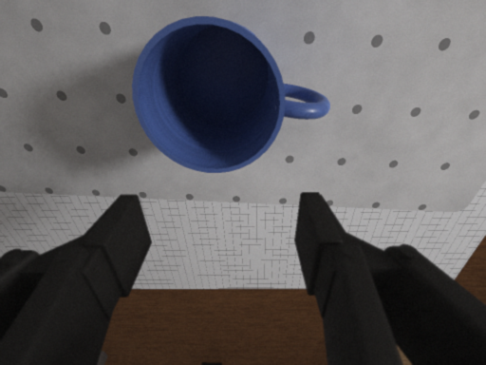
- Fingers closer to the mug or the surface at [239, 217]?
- The mug is nearest.
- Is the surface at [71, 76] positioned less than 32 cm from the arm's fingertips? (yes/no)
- yes
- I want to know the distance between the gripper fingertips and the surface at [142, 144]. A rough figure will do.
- My estimate: 18 cm.
